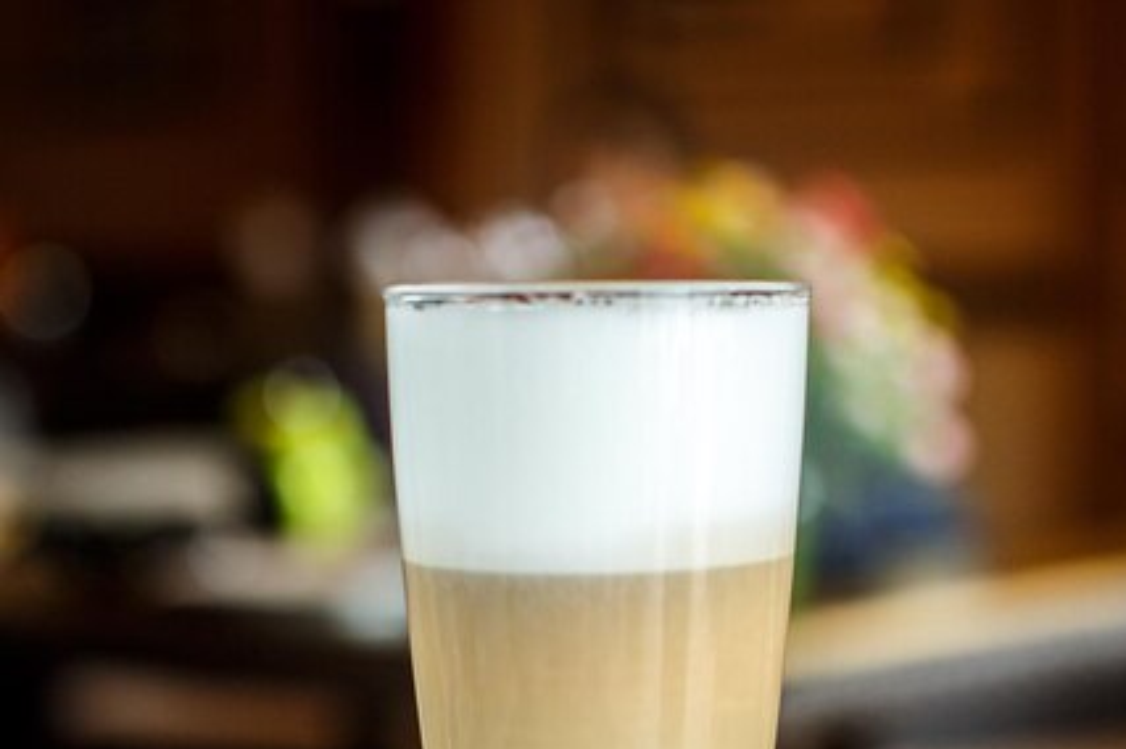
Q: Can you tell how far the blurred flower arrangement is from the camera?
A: 1.89 meters.
